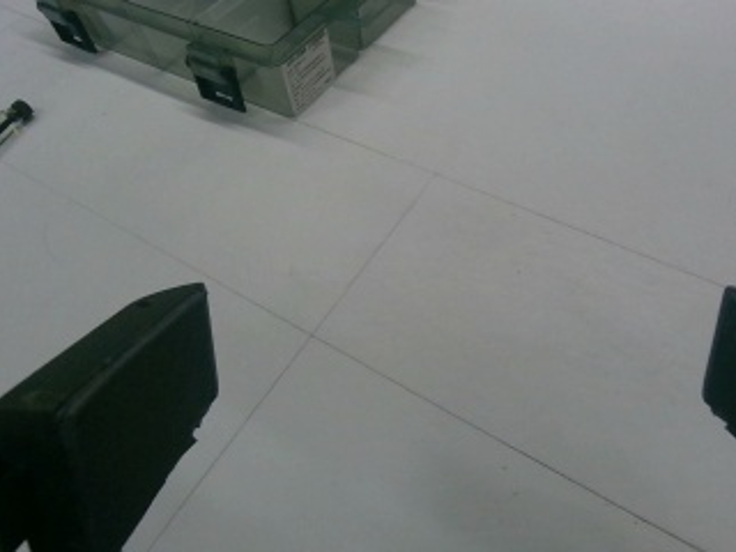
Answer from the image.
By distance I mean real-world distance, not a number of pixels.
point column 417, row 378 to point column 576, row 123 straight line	15 cm
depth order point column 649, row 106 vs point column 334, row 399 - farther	point column 649, row 106
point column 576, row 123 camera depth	23 cm
